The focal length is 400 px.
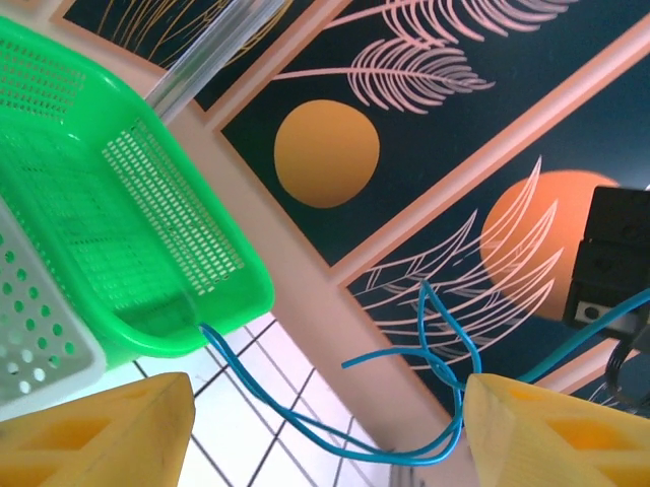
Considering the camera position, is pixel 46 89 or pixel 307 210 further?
pixel 307 210

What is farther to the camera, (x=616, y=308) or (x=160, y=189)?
(x=160, y=189)

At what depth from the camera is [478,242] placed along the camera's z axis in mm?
635

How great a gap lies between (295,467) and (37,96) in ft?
1.692

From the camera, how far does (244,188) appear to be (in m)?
0.706

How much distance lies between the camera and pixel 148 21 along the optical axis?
553 mm

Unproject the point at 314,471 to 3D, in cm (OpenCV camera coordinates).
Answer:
(-1.1, 27.3, 48.2)

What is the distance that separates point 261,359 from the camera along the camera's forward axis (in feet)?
1.797

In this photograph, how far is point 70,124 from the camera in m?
0.502

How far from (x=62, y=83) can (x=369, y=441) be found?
65.5 cm

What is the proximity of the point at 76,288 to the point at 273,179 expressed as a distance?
0.469 metres

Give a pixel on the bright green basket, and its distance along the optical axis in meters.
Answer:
(122, 233), 0.475 meters

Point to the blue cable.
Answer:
(458, 414)

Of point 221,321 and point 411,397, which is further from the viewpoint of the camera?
point 411,397

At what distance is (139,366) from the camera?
376mm

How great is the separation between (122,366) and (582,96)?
68.3 cm

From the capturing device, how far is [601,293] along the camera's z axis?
178 millimetres

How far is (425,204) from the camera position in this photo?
2.119ft

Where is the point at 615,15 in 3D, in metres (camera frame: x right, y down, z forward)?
(0.409, -0.322, 0.557)
